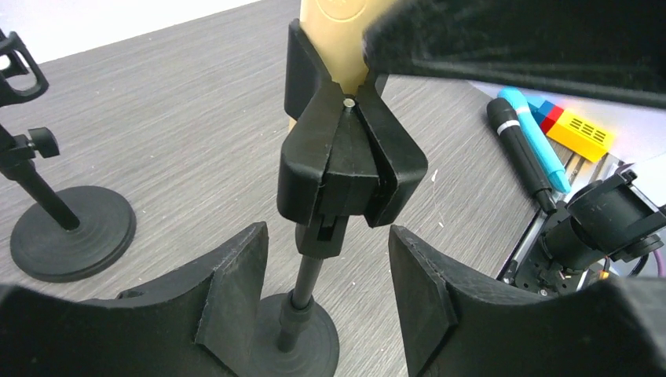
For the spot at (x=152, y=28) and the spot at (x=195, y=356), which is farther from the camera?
the spot at (x=152, y=28)
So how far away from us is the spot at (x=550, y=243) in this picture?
45.2 cm
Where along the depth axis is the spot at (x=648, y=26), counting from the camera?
7.8 cm
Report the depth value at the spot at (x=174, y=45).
60.1 cm
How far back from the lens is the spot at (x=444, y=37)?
8.5 cm
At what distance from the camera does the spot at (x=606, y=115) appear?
61.4 cm
